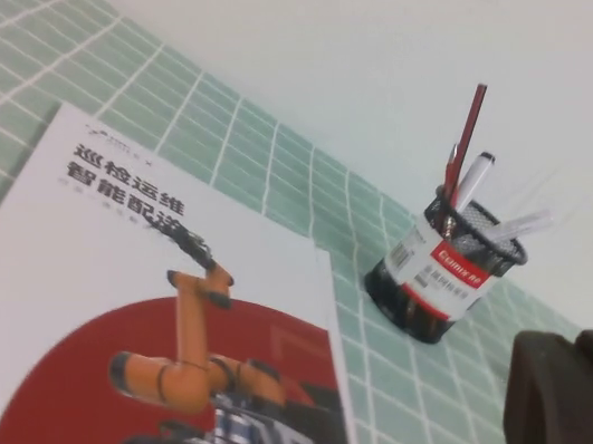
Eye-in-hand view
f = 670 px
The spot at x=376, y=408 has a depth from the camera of 0.44 metres.
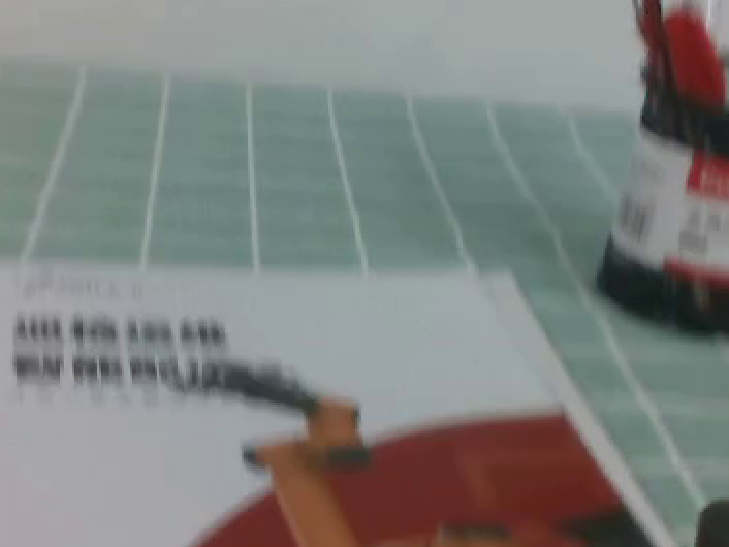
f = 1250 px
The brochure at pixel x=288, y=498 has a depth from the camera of 0.41 metres.
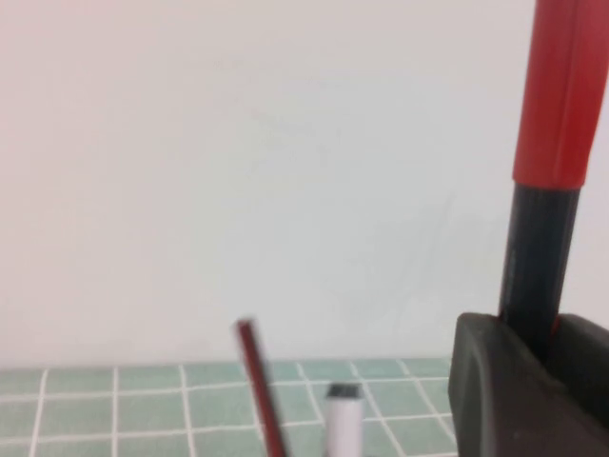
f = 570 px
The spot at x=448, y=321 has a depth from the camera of 0.54 metres.
